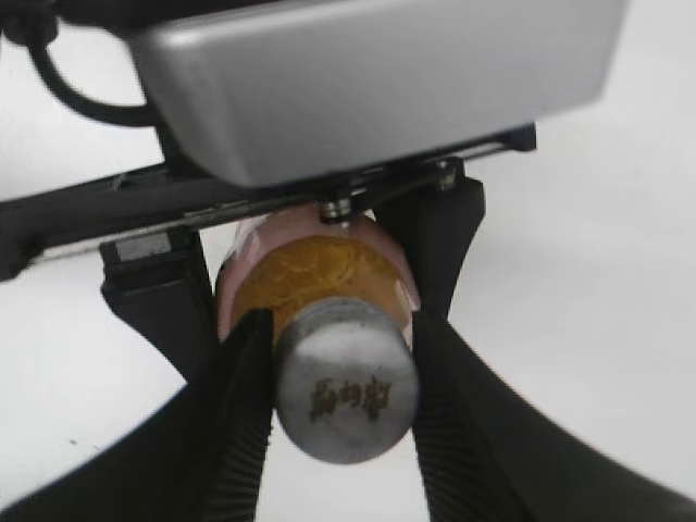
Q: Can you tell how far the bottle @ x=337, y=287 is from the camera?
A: 130 millimetres
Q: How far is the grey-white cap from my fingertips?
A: 22 millimetres
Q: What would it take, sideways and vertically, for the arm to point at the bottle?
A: Left by 2 millimetres / up by 9 millimetres
